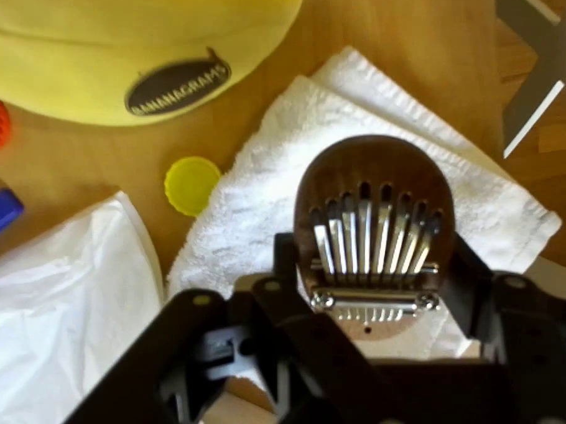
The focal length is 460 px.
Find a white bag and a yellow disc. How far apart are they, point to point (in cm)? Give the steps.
White bag: pixel (52, 324), depth ≈ 26.0 cm
Yellow disc: pixel (191, 186), depth ≈ 24.4 cm
Offset in the image plane ≈ 11.4 cm
Depth offset = 26.0 - 24.4 = 1.6 cm
Straight-line distance = √(offset in the image plane² + depth offset²) = √(11.4² + 1.6²) = 11.5 cm
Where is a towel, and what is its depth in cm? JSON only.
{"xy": [232, 237], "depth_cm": 23.2}
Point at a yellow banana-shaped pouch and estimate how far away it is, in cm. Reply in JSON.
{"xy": [89, 51], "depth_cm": 19.2}
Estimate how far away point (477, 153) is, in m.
0.219
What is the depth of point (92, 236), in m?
0.246
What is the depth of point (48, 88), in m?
0.206
